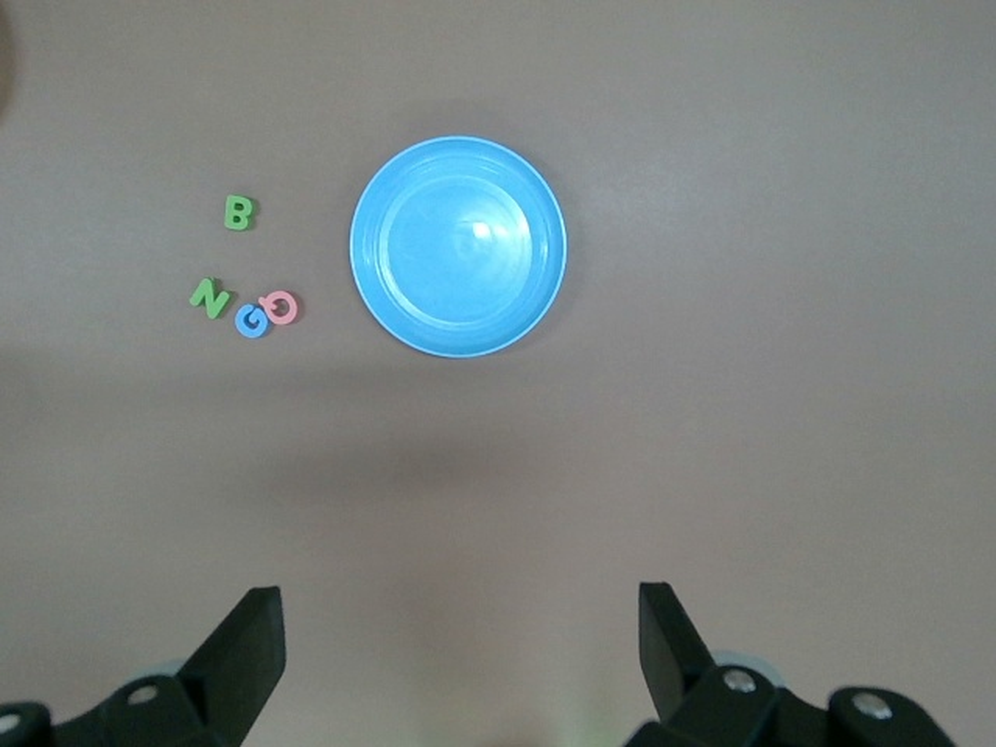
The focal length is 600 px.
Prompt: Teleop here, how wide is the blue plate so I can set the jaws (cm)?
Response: 19.6

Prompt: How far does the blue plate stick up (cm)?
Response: 1.8

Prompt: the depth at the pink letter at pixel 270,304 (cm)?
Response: 58.1

